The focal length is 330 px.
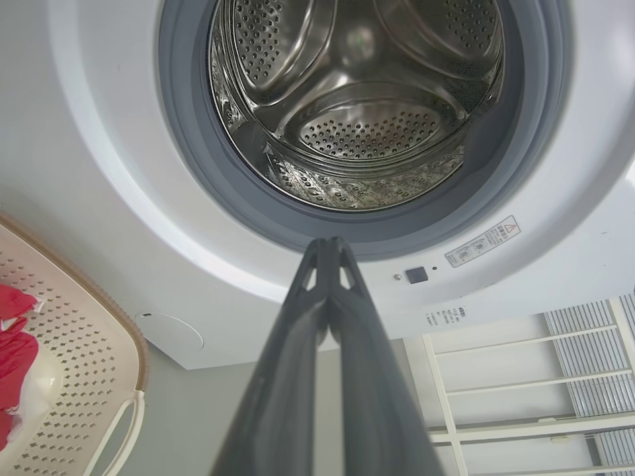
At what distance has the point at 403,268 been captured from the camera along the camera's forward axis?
386 mm

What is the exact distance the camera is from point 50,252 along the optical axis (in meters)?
0.351

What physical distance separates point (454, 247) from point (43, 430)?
1.724ft

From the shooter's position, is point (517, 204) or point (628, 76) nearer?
point (628, 76)

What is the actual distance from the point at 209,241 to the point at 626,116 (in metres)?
0.424

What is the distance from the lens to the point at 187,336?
0.513 meters

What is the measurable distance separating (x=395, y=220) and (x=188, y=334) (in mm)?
358

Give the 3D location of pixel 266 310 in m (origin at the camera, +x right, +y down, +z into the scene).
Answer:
(-0.067, 0.096, 0.440)

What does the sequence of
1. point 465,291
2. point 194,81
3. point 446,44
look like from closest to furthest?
point 194,81 → point 465,291 → point 446,44

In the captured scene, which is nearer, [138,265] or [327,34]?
[138,265]

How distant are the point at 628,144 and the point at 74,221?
55.9 centimetres

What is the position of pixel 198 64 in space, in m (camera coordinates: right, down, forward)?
(-0.111, -0.163, 0.303)

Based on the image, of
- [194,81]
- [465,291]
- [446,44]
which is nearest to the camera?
[194,81]

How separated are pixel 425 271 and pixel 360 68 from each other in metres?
0.421

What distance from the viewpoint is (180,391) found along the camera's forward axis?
0.610m

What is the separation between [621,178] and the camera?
259 mm

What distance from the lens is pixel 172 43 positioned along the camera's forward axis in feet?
0.873

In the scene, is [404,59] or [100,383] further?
[404,59]

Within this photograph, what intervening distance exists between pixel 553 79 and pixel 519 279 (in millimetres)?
207

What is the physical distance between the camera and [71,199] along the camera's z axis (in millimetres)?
364

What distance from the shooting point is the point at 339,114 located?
66.2 cm

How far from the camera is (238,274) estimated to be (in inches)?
16.49

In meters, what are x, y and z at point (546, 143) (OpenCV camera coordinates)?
(0.200, -0.083, 0.270)
